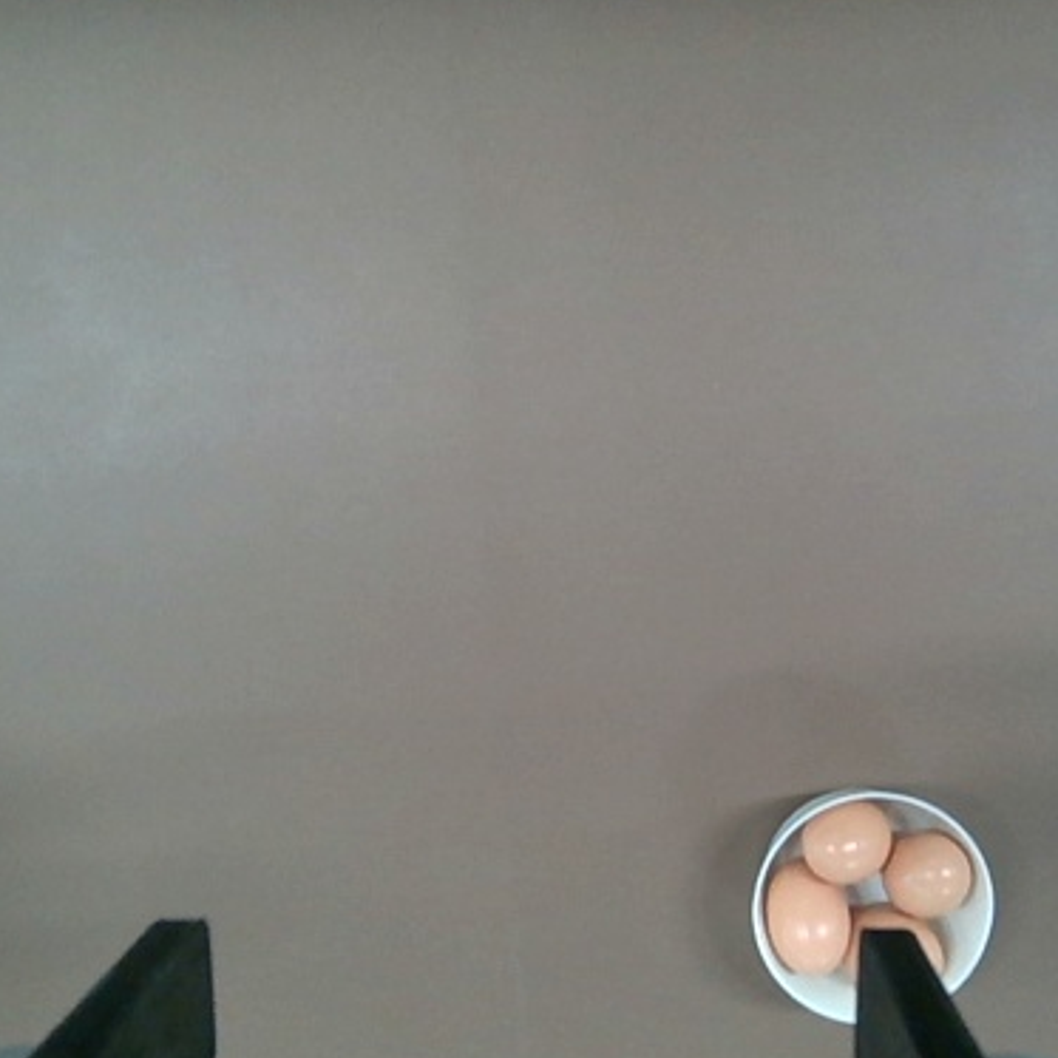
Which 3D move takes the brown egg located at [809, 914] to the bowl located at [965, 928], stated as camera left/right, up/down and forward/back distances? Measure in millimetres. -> right 80 millimetres, then down 10 millimetres, then forward 9 millimetres
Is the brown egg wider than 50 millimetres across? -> no
